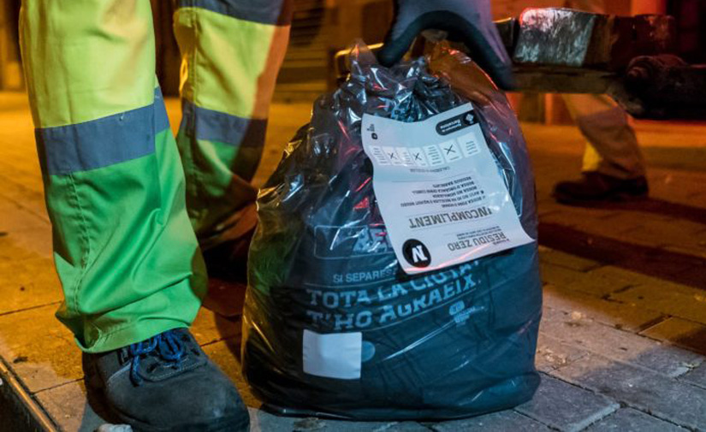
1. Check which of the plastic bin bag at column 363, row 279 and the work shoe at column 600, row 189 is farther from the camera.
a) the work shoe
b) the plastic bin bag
a
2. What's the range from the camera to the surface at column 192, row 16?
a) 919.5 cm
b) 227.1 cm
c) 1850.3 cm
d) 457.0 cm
b
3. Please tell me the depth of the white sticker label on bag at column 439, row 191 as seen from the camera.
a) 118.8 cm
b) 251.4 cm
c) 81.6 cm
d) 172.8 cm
d
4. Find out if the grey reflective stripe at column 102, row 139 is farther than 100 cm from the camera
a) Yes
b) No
a
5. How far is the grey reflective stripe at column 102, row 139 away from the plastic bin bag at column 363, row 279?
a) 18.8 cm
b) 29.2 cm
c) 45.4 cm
c
